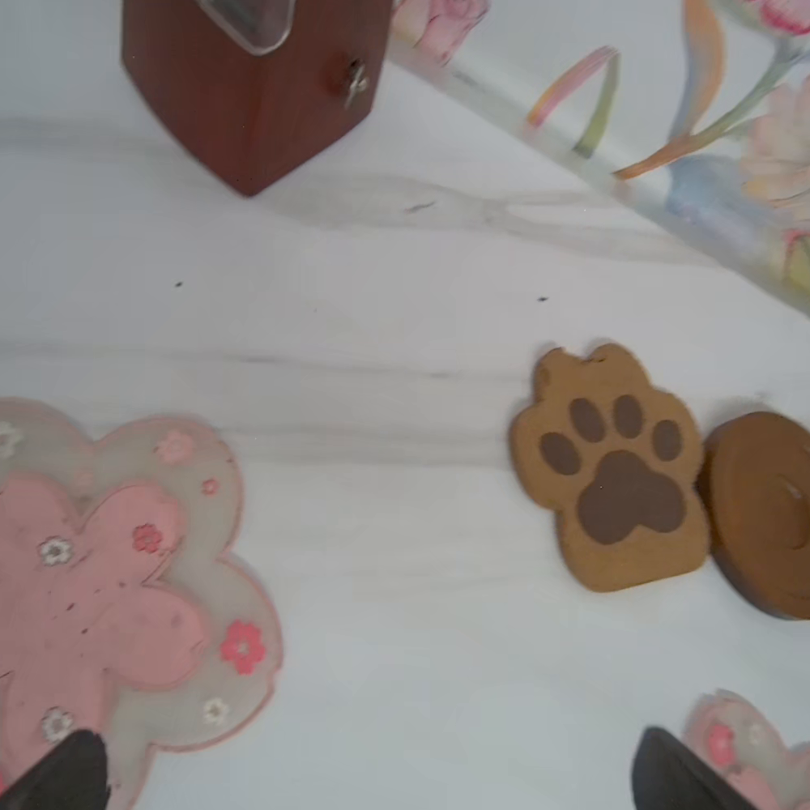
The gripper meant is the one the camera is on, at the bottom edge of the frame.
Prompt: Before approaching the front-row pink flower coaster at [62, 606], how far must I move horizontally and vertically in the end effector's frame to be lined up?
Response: 4.4 inches to the left, 1.9 inches down

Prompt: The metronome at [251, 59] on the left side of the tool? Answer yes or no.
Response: yes

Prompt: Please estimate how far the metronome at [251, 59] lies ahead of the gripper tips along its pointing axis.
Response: ~7.9 inches

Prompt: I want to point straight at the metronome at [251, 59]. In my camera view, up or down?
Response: up

